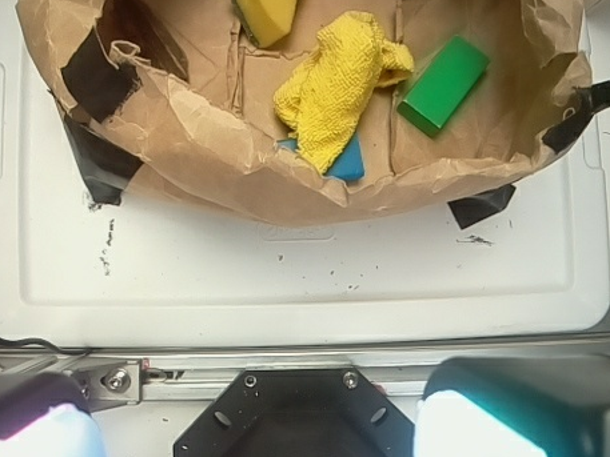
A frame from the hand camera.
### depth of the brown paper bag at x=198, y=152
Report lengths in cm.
I'd say 16.2 cm.

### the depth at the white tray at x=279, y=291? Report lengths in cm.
I'd estimate 27.6 cm.

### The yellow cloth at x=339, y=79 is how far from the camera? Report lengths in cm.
Roughly 24.7 cm.

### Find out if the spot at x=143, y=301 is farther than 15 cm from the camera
yes

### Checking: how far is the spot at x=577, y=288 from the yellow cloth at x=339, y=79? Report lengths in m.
My estimate is 0.206 m.

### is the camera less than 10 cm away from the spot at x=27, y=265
no

